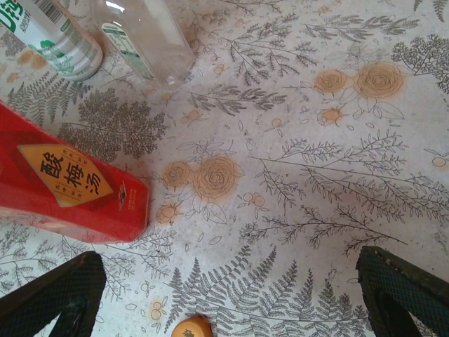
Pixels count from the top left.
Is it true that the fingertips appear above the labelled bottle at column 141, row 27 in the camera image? No.
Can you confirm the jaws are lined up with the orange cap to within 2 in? no
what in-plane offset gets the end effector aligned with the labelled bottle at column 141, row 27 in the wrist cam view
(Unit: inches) Approximately 3.1 in left and 3.0 in up.
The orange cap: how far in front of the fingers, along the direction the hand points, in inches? 2.2 in ahead.
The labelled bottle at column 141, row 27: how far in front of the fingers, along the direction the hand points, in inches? I'd say 8.0 in.
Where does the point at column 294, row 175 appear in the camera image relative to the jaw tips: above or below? The point at column 294, row 175 appears above the jaw tips in the camera image.
